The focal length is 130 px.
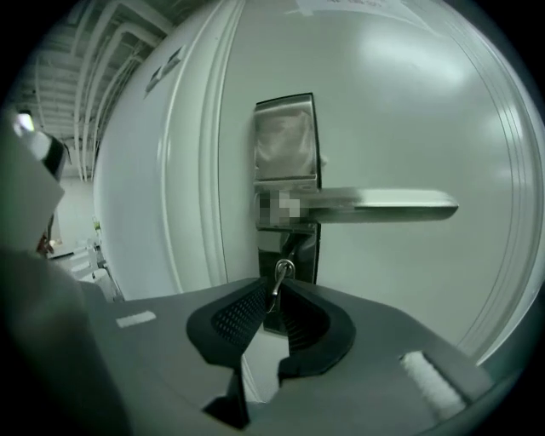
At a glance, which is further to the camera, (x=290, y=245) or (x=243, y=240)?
(x=243, y=240)

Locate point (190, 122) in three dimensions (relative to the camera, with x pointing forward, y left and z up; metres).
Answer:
(0.146, 0.127, 0.143)

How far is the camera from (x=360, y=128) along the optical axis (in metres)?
0.098

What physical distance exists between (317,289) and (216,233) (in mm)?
142

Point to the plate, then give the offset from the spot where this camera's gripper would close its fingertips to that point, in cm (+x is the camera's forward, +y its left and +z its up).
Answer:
(284, 145), offset (1.2, -1.7, 12.5)

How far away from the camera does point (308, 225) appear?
0.421 ft

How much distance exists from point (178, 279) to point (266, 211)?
212mm

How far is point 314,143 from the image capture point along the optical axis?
110mm

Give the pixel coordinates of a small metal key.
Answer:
(278, 273)

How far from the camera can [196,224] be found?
6.56 inches

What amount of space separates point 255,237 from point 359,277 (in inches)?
5.11

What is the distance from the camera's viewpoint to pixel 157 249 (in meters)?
0.233

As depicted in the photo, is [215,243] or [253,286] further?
[215,243]

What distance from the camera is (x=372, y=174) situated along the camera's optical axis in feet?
0.336

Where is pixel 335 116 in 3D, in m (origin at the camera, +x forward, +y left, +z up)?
(0.104, -0.061, 0.103)

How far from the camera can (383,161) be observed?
97 mm

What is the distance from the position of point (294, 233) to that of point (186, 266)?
7.28 inches

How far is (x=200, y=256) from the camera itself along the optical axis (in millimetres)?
173

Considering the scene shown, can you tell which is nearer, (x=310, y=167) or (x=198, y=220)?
(x=310, y=167)
